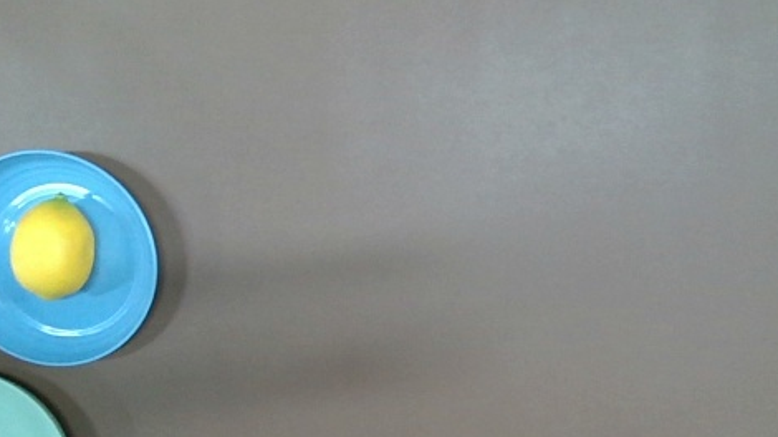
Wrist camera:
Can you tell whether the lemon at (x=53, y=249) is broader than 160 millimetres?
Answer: No.
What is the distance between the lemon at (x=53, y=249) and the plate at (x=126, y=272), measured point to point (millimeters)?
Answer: 68 millimetres.
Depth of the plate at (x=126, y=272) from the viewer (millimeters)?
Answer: 595 millimetres.
